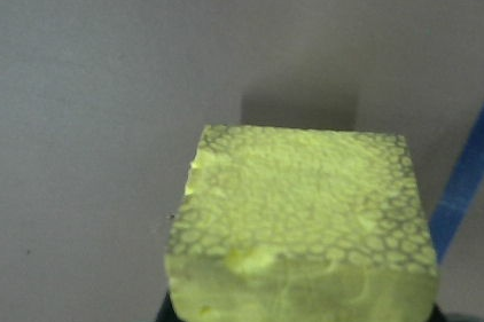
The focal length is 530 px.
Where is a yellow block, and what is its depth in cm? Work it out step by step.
Location: (302, 259)
Endpoints: (169, 245), (430, 245)
Size in pixels = 430 - 169 = 261 px
True size: about 5.5 cm
Depth = focal length * true size / size in pixels = 530 * 5.5 / 261 = 11.2 cm
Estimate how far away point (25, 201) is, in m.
0.20
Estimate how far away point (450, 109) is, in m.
0.17
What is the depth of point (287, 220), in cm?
11.9
